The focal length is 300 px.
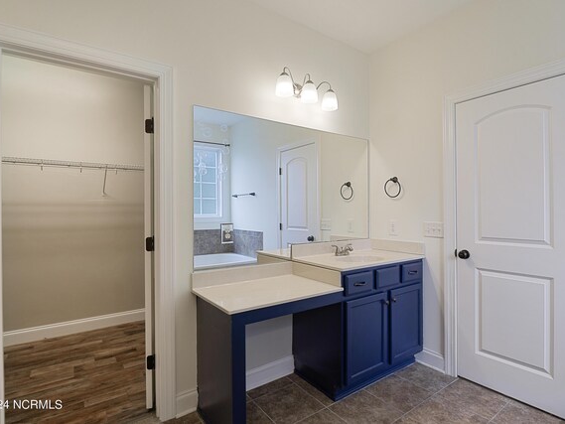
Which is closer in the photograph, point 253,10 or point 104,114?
point 253,10

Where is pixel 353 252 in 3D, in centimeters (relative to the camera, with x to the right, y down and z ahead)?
(67, 38, 277)

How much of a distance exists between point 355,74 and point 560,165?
1.80m

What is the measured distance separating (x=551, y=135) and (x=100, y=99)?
4.08 m

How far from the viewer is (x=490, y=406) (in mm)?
1925

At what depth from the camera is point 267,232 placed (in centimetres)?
238

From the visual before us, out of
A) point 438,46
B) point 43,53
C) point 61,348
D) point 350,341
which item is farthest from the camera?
point 61,348

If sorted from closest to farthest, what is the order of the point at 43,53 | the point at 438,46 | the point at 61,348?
the point at 43,53, the point at 438,46, the point at 61,348

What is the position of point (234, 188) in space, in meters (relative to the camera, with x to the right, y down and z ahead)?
(-0.35, -0.18, 2.23)

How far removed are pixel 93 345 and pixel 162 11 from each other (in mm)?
2987

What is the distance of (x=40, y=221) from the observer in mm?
3098

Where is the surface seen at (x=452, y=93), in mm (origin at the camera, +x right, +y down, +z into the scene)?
(1338, -931, 2313)

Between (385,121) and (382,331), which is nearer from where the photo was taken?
(382,331)

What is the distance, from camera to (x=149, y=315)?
6.55 feet

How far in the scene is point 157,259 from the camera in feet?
6.23

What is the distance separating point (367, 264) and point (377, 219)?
2.87ft

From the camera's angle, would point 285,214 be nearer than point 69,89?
Yes

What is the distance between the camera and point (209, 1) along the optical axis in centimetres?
204

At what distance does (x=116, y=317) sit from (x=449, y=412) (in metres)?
3.36

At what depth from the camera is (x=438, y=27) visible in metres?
2.41

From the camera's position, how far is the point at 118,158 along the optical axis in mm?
3492

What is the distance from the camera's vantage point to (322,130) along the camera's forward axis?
2659 mm

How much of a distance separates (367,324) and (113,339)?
2.59 metres
